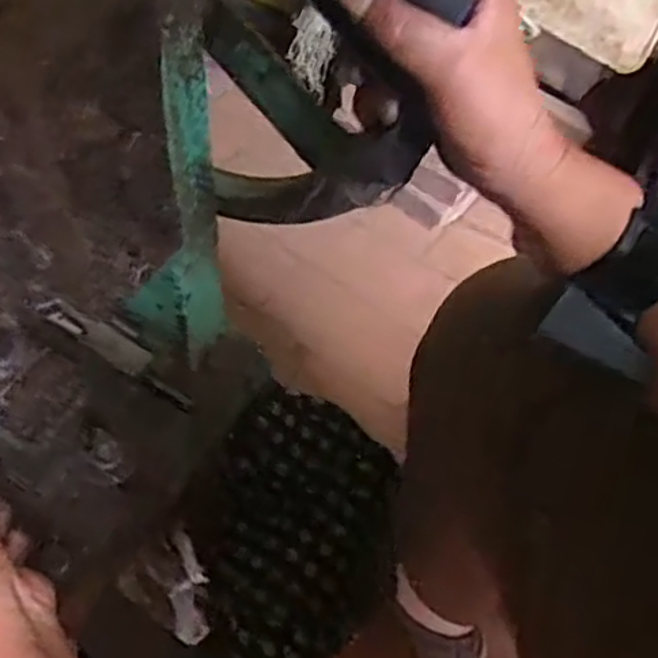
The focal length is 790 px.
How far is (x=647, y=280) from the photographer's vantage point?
0.394m

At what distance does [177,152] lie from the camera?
420 mm

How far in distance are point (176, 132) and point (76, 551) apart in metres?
0.263

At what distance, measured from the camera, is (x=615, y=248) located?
0.389 meters

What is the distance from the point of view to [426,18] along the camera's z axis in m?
0.332

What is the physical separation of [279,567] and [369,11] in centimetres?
35.0

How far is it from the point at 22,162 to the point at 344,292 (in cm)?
83.2

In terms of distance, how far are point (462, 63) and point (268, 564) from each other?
338 millimetres

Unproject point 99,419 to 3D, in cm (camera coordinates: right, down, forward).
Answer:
(-15.3, 5.7, 51.6)

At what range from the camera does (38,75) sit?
25.8 cm

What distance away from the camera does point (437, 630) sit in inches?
32.00

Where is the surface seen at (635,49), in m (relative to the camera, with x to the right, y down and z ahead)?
(0.324, -0.304, 0.849)

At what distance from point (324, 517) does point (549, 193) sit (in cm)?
27.6

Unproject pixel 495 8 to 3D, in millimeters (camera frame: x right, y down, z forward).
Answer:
(73, -144, 345)

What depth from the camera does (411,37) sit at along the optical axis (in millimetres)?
333

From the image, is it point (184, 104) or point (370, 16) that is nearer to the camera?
point (370, 16)

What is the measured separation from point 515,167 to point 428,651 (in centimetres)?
61.3

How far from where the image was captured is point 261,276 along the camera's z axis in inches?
42.52

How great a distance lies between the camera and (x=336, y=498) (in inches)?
21.76
